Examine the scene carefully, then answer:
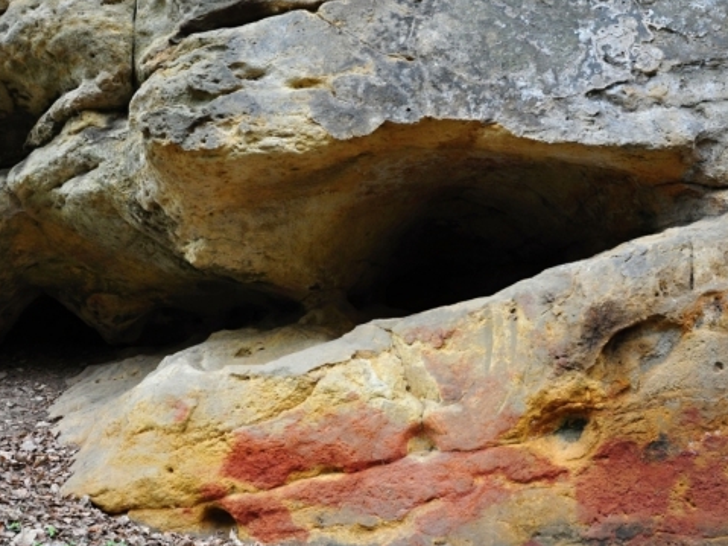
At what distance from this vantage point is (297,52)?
251 inches

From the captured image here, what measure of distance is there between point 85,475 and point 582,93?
14.7 ft

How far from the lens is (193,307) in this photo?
900 cm

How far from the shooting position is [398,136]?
6305mm

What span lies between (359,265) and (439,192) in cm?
100

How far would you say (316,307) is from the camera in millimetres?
7617

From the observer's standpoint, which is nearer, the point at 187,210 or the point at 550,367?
the point at 550,367

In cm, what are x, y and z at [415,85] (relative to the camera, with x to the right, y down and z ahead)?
(37, -133, 624)

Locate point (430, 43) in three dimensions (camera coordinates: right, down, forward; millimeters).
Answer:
(482, -1650, 6328)

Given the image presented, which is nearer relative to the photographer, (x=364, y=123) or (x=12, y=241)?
(x=364, y=123)

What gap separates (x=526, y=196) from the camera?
291 inches

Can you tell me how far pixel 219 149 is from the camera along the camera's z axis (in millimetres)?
6277

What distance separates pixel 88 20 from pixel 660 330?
5.37m

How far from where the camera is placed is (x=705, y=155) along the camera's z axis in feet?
19.8

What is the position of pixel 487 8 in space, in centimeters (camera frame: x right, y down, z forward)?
(89, -192, 636)

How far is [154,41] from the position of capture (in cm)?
712

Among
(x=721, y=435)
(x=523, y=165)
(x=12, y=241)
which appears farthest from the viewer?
(x=12, y=241)

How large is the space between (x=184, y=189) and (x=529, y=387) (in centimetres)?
295

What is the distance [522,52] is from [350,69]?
4.04ft

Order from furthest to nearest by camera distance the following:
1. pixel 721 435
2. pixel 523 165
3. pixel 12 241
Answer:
pixel 12 241, pixel 523 165, pixel 721 435

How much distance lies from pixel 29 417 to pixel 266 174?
3627 mm

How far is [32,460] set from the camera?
703cm

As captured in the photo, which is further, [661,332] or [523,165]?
[523,165]
